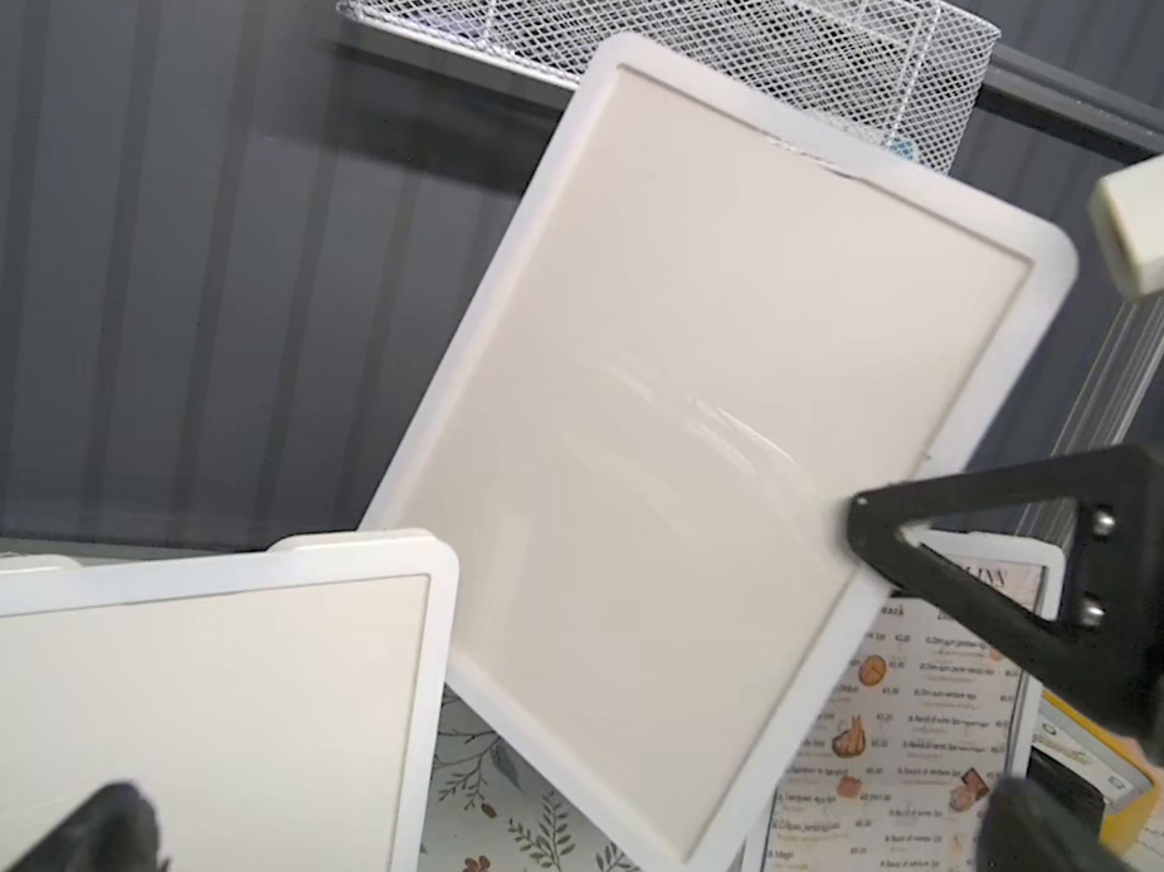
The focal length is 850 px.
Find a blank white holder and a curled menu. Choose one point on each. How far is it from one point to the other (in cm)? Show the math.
Blank white holder: at (755, 324), depth ≈ 29.5 cm
Curled menu: at (915, 737), depth ≈ 41.6 cm
Difference across the image ≈ 21.6 cm
Depth difference = 41.6 − 29.5 = 12.1 cm
Distance = √(difference across the image² + depth difference²) = √(21.6² + 12.1²) = 24.8 cm
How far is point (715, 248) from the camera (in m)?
0.305
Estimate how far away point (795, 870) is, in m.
0.395
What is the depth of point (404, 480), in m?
0.355
